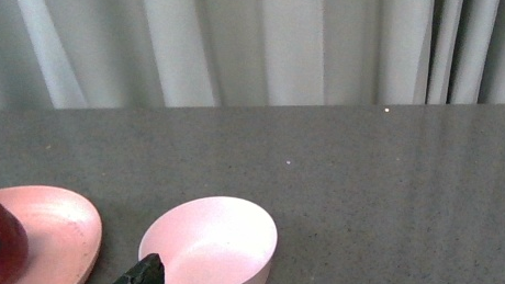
Advance the TCP 20in along its approach direction: would it remain short of the bowl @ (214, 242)? Reply YES or NO. NO
Exercise: find the lateral displacement from the fingertips to the bowl. I need it in inches. Left: 4.2in
